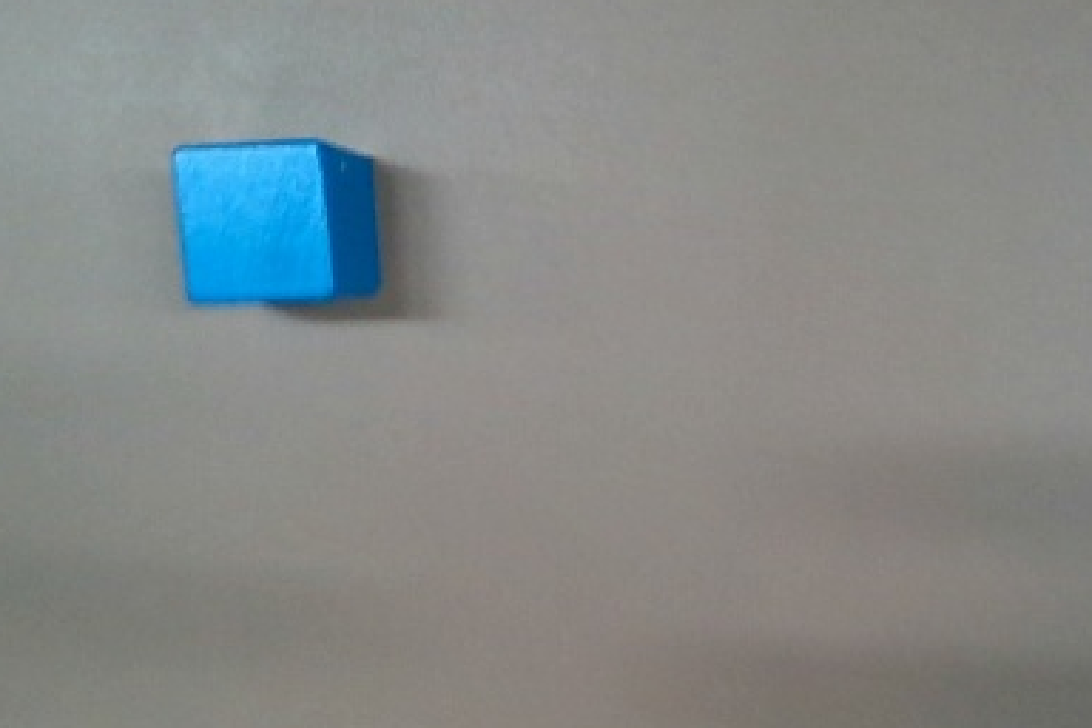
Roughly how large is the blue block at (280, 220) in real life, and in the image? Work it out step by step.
Real size ≈ 6.2 cm
Opposite edges: (179, 226), (375, 216)
Apparent size = √((375 - 179)² + (226 - 216)²) = 196 px
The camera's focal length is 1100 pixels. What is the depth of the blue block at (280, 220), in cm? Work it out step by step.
Depth = focal length · real size / apparent size = 1100 · 6.2 / 196 = 34.8 cm
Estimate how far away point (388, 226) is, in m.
0.381
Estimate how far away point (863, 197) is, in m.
0.366
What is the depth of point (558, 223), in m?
0.376
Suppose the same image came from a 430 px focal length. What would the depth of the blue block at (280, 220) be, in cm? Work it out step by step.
Depth = focal length · real size / apparent size = 430 · 6.2 / 196 = 13.6 cm
